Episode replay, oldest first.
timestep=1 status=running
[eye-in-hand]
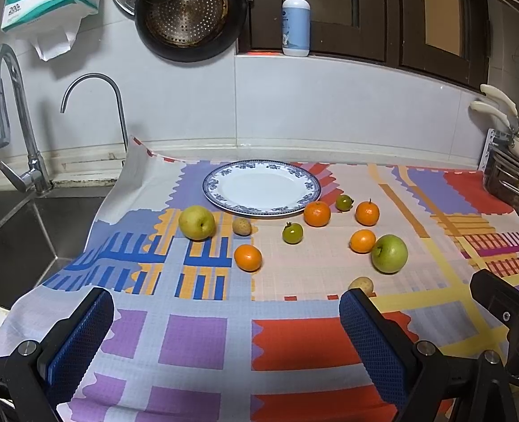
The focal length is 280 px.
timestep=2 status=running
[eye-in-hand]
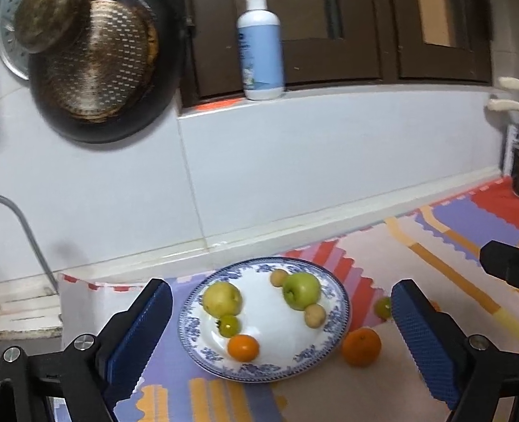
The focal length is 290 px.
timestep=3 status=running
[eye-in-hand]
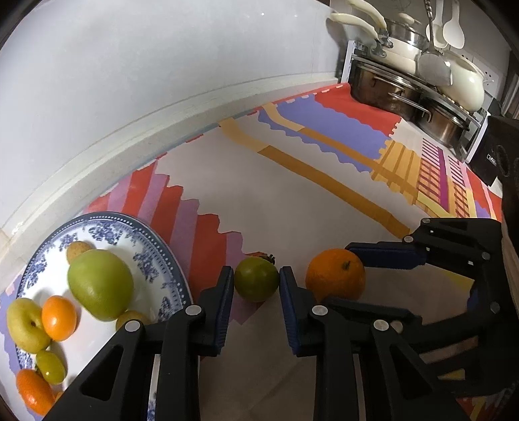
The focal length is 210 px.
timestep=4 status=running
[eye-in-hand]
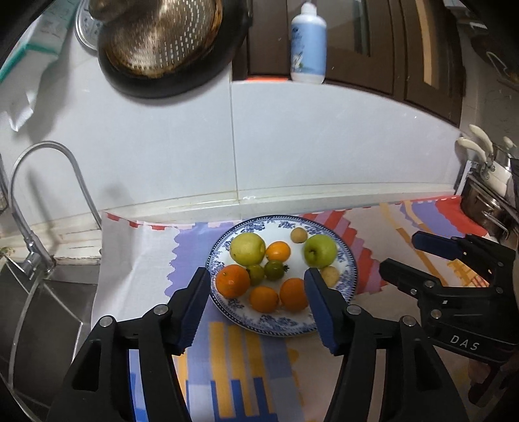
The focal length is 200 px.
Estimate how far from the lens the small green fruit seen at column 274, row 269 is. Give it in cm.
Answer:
Somewhere near 24.8 centimeters.
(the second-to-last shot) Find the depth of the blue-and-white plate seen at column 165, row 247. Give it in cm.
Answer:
Estimated at 13.3 centimeters.
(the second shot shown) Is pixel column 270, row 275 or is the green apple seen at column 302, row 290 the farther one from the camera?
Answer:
Pixel column 270, row 275.
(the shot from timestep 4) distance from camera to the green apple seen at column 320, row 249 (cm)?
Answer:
I'd say 25.0 centimeters.
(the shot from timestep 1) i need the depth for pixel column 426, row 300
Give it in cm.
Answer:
28.2 centimeters.
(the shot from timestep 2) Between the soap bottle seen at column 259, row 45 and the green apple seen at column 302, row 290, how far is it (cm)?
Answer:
They're about 32.1 centimeters apart.
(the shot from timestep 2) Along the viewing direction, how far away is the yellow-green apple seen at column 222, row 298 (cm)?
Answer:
Roughly 34.1 centimeters from the viewpoint.
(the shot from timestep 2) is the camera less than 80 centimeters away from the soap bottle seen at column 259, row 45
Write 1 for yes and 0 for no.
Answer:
1
